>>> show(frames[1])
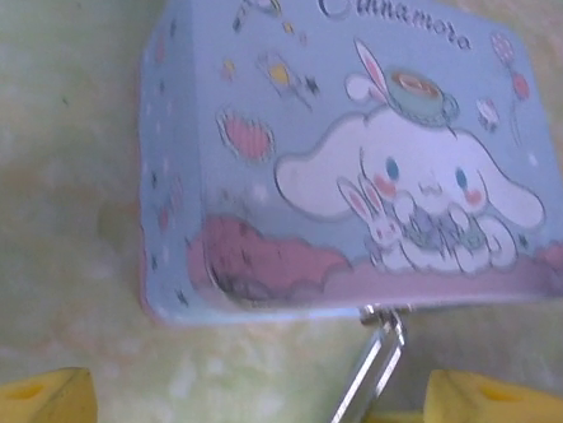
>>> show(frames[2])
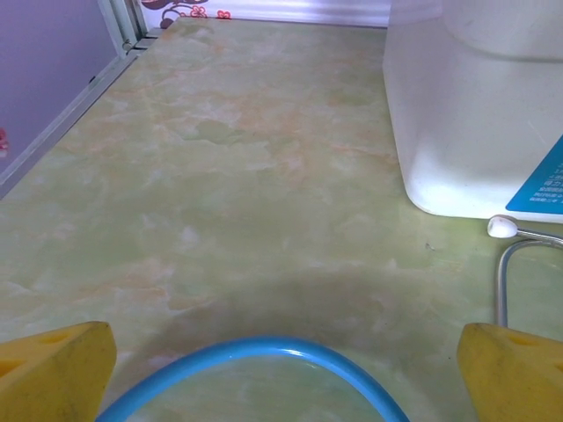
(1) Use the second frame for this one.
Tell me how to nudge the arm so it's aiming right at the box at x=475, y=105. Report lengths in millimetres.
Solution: right by 78 millimeters, up by 41 millimeters
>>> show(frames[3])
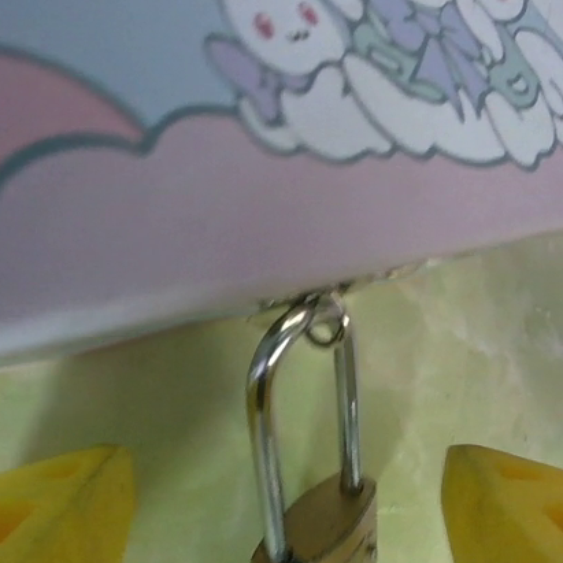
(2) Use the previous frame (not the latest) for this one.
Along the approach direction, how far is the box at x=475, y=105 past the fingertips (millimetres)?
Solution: 79 millimeters
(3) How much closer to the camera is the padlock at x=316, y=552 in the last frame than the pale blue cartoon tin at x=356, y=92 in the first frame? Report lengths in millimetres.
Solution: 76 millimeters
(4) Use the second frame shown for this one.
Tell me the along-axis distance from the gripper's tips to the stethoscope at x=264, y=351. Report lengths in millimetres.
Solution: 34 millimeters
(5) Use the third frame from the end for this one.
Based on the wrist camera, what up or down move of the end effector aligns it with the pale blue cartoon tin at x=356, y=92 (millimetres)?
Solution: up by 22 millimeters
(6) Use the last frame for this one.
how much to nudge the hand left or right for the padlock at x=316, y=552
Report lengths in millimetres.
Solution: right by 5 millimeters
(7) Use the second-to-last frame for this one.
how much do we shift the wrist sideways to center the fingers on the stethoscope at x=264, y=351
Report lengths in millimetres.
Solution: left by 9 millimeters
